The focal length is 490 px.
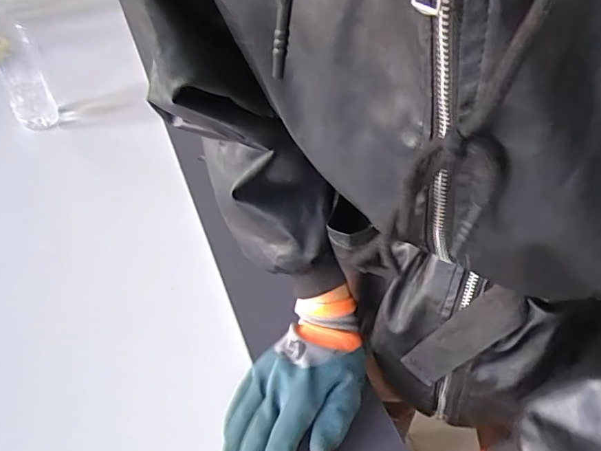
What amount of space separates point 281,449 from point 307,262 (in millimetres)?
162

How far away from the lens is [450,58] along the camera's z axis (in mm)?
170

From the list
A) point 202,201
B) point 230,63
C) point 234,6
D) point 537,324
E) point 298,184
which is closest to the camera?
point 234,6

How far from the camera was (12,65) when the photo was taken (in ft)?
2.410

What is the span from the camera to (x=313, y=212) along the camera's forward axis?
42.8 cm

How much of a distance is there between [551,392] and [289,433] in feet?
0.695

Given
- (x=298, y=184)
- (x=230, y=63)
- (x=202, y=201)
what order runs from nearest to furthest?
(x=230, y=63) → (x=298, y=184) → (x=202, y=201)

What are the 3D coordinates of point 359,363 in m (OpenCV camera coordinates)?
(0.054, 0.127, 0.457)

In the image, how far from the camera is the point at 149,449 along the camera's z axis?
1233 millimetres

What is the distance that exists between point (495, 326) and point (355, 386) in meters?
0.152

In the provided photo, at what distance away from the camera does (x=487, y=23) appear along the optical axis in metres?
0.154

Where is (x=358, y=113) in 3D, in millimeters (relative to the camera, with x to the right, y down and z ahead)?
(29, -56, 244)

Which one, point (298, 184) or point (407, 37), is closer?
point (407, 37)

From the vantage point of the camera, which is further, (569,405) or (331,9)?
(569,405)

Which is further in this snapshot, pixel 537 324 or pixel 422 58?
pixel 537 324

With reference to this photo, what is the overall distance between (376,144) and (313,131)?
0.151ft

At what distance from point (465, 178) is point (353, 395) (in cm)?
29.4

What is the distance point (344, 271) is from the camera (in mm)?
428

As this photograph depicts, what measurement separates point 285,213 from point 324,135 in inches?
6.31

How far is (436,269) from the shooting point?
37.5 cm

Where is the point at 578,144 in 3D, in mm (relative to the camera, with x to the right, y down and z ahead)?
(98, -29, 175)

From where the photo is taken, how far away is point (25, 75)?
2.452 feet

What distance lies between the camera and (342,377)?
0.444 meters
